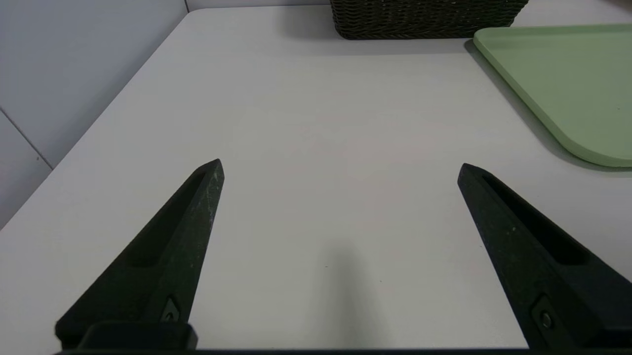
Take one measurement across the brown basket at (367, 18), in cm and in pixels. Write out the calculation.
True span ~ 23.5 cm
Edge pixels: (334, 19), (513, 19)
Span in the image = 513 - 334 = 179 px
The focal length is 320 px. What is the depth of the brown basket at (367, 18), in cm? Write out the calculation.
Distance from the camera = focal length * true span / span in the image = 320 * 23.5 / 179 = 42.0 cm
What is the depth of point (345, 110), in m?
0.31
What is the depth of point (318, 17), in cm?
50.8
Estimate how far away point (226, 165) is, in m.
0.26
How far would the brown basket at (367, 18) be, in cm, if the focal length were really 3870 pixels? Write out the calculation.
Distance from the camera = focal length * true span / span in the image = 3870 * 23.5 / 179 = 508.1 cm
